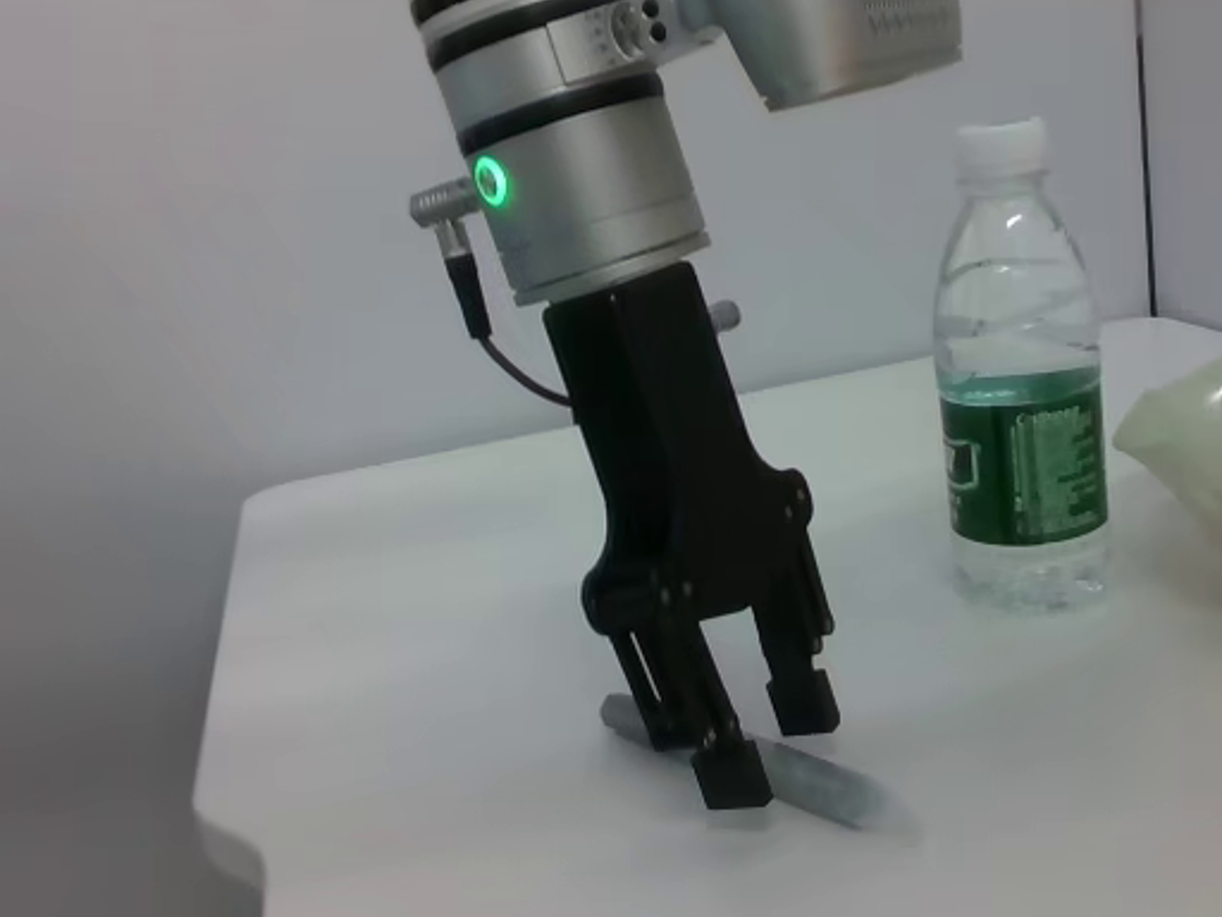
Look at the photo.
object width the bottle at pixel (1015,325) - 57 mm.
